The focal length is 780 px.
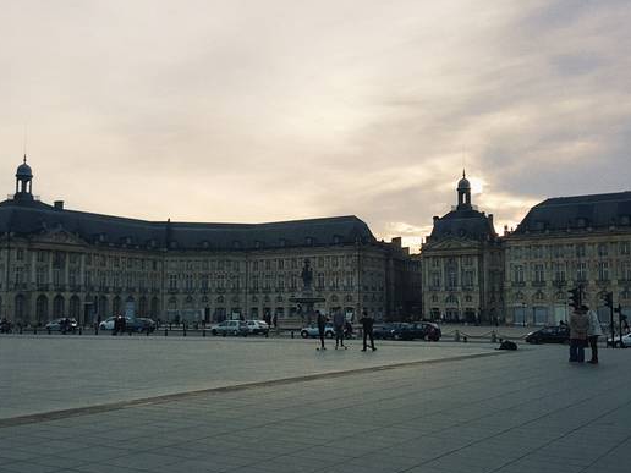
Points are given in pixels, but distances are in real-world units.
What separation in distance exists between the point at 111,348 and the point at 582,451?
29943 mm

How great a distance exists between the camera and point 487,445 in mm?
10882

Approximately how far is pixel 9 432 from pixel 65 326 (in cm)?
6562

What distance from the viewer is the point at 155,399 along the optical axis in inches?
612

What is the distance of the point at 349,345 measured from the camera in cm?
4280

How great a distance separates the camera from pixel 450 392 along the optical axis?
57.0ft

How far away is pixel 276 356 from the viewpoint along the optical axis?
3159 cm

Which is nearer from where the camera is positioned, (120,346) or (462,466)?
(462,466)

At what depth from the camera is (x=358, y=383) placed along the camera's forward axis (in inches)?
764

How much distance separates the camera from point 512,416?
13.8 m

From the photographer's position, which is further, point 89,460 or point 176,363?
point 176,363

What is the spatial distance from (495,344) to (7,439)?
134 ft

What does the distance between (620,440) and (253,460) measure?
5479mm

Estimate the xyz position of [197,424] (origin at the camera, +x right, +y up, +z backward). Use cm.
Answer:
(-188, -300, -1245)

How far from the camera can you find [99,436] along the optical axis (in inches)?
442

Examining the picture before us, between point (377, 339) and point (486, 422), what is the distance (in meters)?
44.4

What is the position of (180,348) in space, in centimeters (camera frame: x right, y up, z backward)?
(-657, -547, -3797)

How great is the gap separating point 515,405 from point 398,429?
419cm

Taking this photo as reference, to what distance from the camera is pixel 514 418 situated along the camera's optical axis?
531 inches

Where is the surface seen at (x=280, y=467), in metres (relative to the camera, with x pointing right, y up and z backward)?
(-0.41, -2.75, -9.30)

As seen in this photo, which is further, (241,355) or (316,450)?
(241,355)

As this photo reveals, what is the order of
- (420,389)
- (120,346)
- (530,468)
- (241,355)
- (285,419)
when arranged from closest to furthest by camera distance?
1. (530,468)
2. (285,419)
3. (420,389)
4. (241,355)
5. (120,346)

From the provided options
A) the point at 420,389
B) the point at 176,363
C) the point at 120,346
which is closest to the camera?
the point at 420,389
